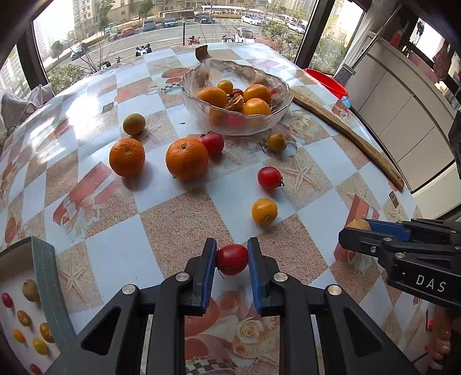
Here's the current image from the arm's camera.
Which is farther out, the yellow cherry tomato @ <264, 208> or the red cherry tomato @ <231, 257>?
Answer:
the yellow cherry tomato
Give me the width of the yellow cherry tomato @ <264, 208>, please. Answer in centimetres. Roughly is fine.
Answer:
2 centimetres
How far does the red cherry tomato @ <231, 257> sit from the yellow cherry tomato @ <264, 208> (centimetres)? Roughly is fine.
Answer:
5 centimetres
